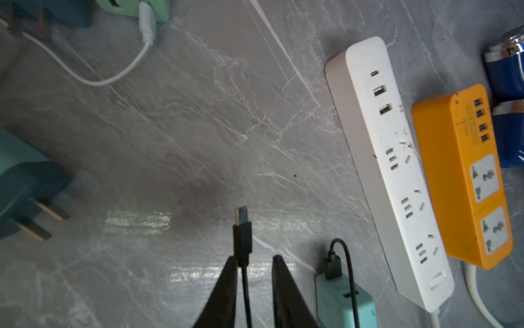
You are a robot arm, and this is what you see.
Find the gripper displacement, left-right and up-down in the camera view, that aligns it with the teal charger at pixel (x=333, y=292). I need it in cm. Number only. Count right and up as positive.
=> (5.8, -5.6)
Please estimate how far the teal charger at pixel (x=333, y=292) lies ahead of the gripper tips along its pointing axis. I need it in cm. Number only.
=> 1.9
